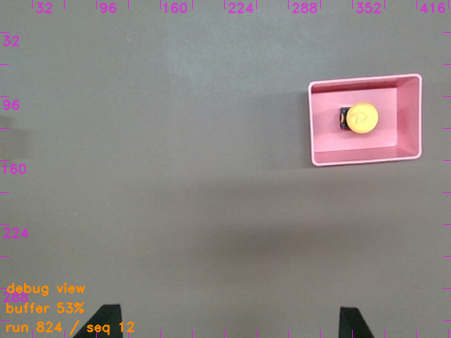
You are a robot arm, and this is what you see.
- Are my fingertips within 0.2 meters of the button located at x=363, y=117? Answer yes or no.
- No.
